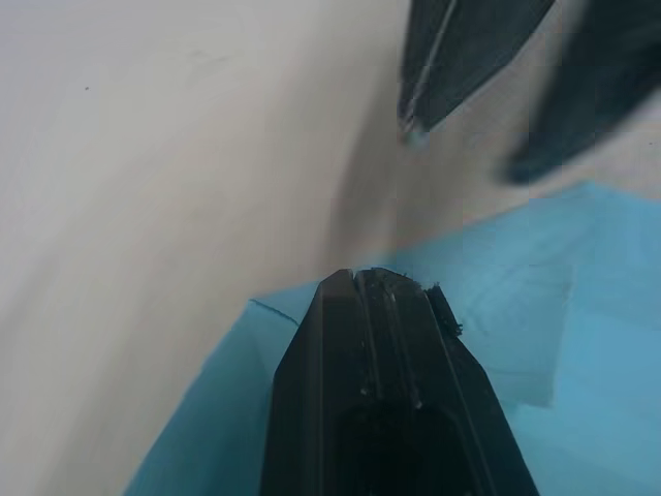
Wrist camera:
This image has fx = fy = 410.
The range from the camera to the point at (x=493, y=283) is 0.101 meters.
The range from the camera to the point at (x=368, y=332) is 0.066 meters.
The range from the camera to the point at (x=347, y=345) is 0.063 meters.
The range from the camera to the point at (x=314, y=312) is 0.072 meters.
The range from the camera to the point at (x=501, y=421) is 0.057 meters.
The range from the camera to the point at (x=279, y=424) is 0.057 meters.
